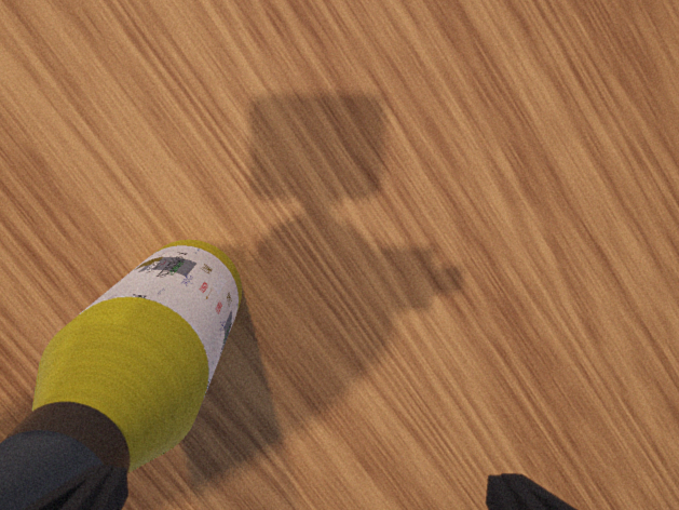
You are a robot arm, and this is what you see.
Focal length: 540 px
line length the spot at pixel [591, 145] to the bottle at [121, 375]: 231 mm.
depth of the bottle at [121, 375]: 143 mm.
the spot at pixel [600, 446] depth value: 303 mm.
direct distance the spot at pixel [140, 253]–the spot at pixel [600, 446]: 264 mm.
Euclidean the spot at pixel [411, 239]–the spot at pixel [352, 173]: 44 mm.
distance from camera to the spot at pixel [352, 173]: 262 mm.
